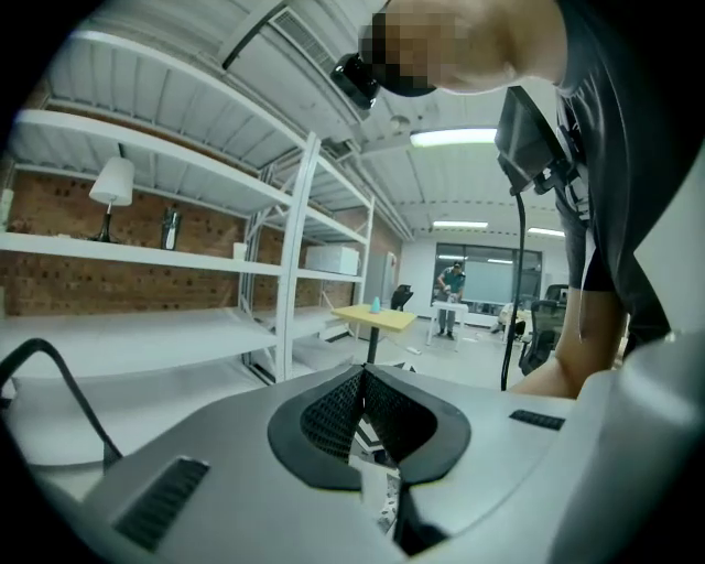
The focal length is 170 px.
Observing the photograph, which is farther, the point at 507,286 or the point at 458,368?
the point at 507,286

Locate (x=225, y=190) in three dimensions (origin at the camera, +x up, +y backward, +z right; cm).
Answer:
(51.8, -72.4, -75.0)

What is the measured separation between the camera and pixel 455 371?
158.1 centimetres

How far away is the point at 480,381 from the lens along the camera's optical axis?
134.9 cm

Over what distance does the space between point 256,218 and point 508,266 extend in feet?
19.680

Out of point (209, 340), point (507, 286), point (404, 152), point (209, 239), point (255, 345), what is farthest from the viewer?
point (507, 286)

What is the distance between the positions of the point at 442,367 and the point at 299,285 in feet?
6.410

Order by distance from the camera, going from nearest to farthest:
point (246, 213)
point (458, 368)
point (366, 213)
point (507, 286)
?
point (246, 213)
point (458, 368)
point (366, 213)
point (507, 286)

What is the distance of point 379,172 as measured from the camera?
2.774 m

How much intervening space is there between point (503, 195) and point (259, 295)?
4.477 m

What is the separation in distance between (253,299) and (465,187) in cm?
398.3

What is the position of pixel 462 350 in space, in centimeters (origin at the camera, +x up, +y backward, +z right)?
(-102.9, -211.6, 153.9)

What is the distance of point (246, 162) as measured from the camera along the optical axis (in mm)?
1077

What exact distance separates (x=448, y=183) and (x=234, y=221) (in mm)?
3532

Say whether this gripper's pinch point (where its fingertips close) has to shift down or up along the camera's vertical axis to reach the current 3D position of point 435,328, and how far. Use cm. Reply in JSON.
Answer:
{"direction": "down", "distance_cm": 94.9}

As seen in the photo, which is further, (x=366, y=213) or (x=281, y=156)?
(x=366, y=213)

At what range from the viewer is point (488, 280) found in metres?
4.208

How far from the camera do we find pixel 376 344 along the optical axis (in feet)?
4.864

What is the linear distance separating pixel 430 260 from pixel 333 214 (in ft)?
12.052

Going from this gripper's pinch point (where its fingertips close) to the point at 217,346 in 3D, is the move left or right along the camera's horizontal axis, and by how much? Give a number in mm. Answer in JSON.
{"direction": "left", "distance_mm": 679}

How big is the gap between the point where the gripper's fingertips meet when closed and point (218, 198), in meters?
1.330

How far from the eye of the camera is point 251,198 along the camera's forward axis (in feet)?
2.910

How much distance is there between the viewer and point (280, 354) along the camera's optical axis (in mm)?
964

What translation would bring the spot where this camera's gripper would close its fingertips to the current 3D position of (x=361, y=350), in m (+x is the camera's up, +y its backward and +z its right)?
(-0.838, -1.920, 0.045)

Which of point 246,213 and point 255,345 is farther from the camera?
point 246,213

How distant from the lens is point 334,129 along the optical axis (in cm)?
145.9

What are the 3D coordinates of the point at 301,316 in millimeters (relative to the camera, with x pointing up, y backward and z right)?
(-300, -1346, -476)
